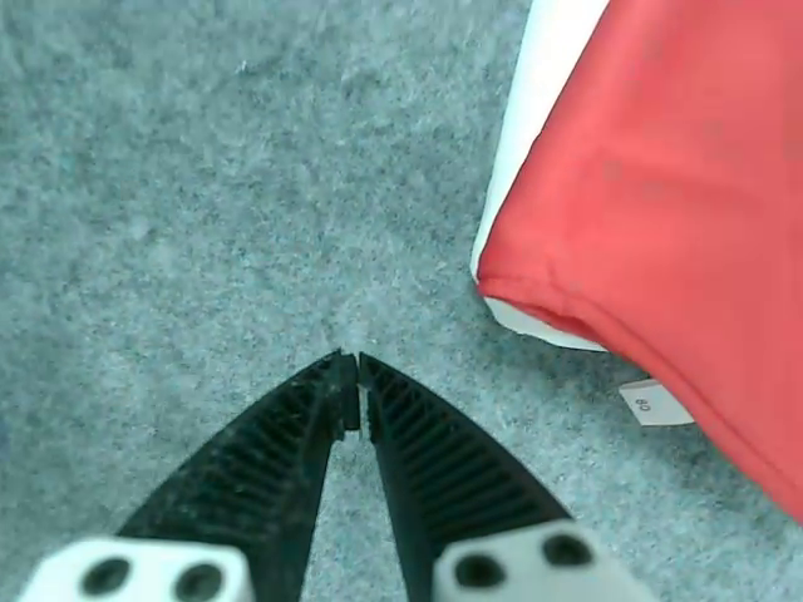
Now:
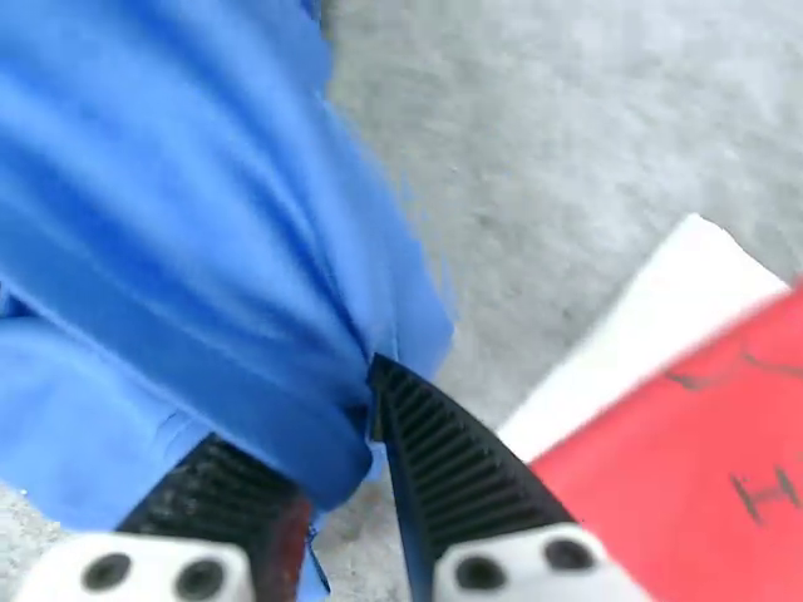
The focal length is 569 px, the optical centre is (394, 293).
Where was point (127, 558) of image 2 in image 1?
on the gripper
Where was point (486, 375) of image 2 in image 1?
[438, 107]
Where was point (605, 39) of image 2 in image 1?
out of view
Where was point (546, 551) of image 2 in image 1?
on the gripper
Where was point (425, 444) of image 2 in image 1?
on the gripper
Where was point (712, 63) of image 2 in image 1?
out of view
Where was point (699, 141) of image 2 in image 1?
out of view
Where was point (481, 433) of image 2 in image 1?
on the gripper
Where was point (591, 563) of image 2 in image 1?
on the gripper
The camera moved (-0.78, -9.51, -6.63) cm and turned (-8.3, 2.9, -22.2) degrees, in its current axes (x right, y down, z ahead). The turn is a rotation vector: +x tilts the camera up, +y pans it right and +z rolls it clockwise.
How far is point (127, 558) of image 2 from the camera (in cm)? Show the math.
In image 1: it moves with the camera, so can't triangulate
Estimated depth ≈ 7.5 cm
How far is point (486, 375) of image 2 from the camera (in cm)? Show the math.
In image 1: (438, 107)
Lens distortion: small
Without the rotation = (438, 107) rotated by (8.3, -2.9, 22.2) degrees = (498, 41)
Parallax in y = 41 − 375 = -334 px
Pixels from centre = 41 − 293 = -252 px
Depth = (focal length × move down − pixels from centre × move ahead) ÷ parallax = (569 × (-9.51) − (-252) × (-6.63)) ÷ (-334) = (-5411.19 − 1670.76) ÷ (-334) = -7081.95 ÷ (-334) = 21.2 cm
